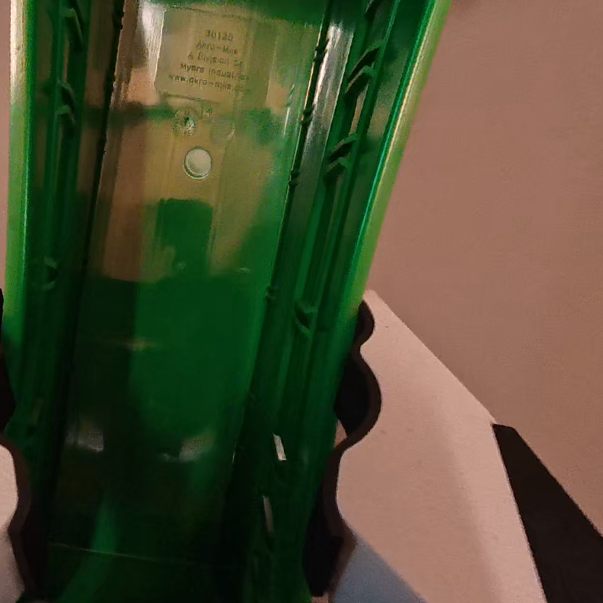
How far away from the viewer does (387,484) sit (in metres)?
0.080

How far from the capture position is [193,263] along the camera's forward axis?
0.192 m

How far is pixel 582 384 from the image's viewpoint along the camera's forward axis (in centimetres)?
32.4

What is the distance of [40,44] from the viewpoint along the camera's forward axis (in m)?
0.111

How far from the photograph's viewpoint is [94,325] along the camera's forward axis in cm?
18.4

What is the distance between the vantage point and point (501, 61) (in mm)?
304

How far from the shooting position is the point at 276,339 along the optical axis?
0.590 ft

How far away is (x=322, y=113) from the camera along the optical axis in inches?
7.05

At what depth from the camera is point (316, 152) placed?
0.177 m
